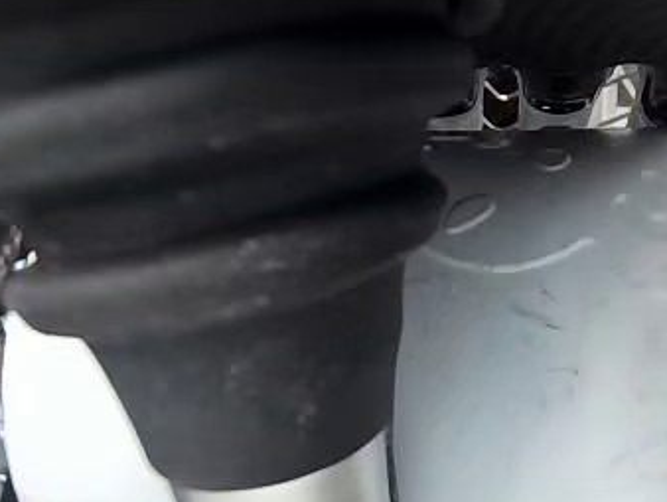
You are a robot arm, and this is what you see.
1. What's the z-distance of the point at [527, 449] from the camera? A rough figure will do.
78 mm.
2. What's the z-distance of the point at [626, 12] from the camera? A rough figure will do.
73 mm.
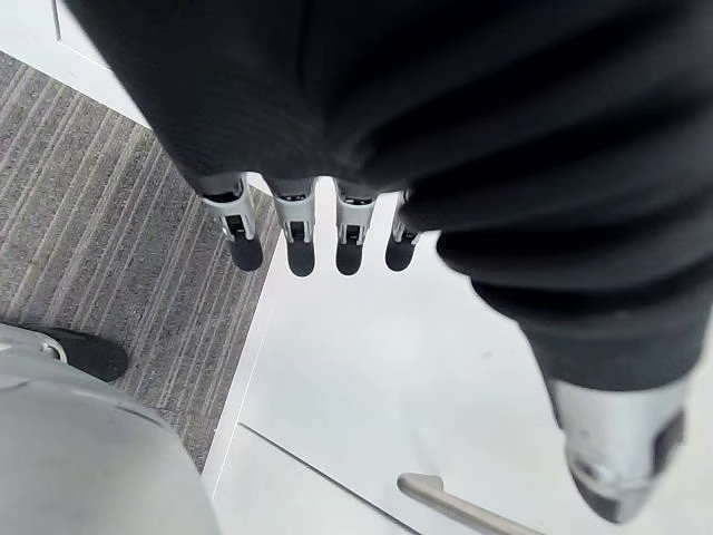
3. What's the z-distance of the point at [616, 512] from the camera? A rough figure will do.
92 mm.
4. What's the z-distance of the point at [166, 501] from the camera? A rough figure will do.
147 mm.
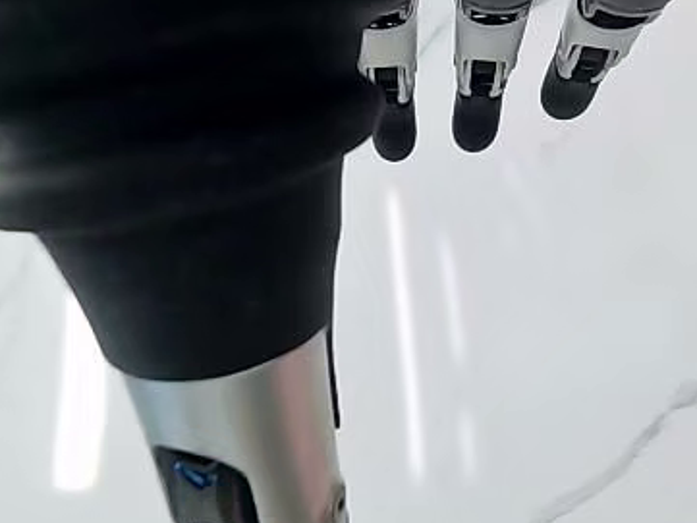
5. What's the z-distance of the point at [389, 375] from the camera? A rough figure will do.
545 mm.
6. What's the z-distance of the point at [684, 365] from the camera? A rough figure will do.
445 mm.
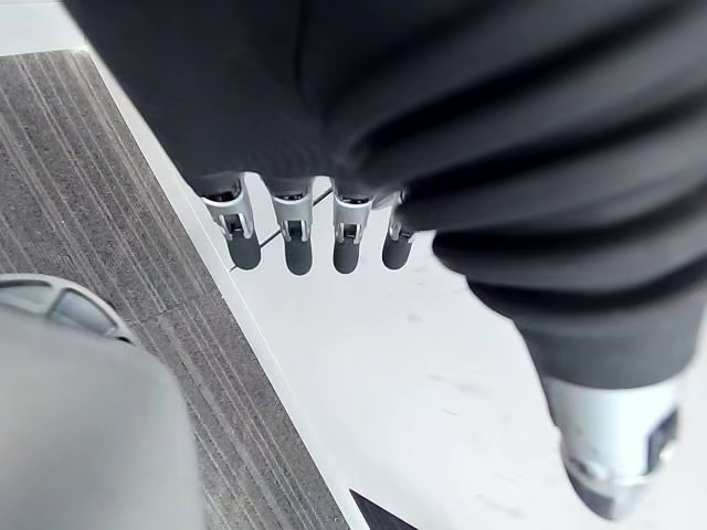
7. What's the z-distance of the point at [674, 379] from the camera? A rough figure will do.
76 mm.
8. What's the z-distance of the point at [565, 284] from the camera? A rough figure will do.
63 mm.
